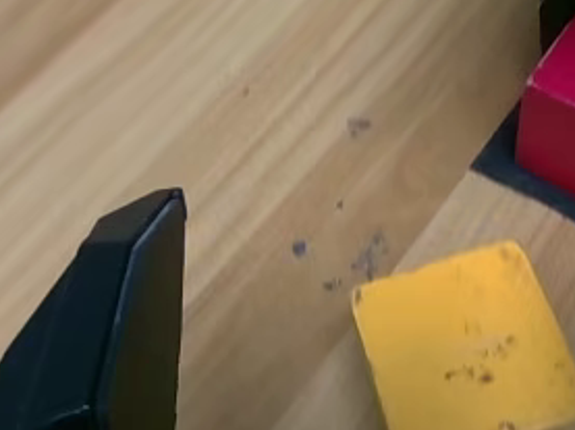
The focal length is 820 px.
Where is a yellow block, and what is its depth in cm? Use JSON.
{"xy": [468, 368], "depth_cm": 16.2}
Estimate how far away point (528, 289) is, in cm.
17.0
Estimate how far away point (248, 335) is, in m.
0.214
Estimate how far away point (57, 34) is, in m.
0.281
